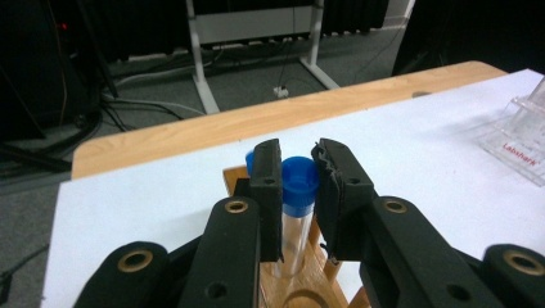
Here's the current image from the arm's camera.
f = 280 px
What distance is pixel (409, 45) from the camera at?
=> about 143 centimeters
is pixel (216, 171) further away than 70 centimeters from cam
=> no
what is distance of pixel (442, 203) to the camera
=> about 29 centimeters
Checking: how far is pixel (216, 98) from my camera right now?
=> about 158 centimeters
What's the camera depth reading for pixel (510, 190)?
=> about 31 centimeters
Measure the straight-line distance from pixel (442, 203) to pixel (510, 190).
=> about 9 centimeters
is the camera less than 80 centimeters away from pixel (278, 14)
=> no
